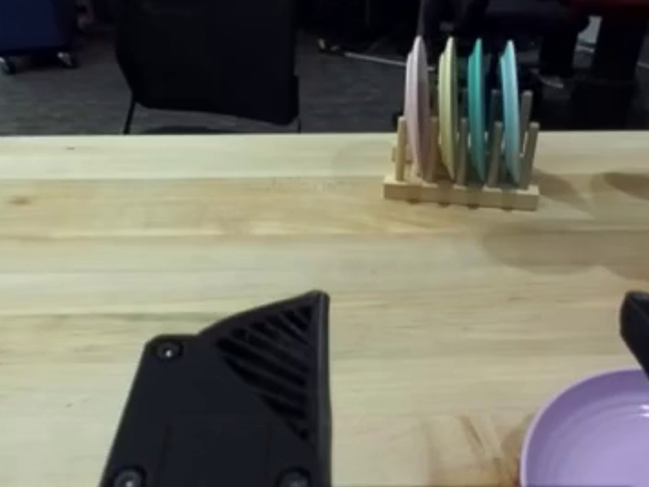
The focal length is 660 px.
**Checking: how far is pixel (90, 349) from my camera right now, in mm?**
Roughly 422 mm from the viewpoint.

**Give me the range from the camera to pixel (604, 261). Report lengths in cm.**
49.0 cm.

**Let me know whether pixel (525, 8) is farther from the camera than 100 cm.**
yes

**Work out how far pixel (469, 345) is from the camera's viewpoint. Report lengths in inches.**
16.5 in.

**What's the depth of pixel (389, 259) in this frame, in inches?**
Somewhere near 19.5 in.

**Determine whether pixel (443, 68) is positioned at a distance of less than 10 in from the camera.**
no

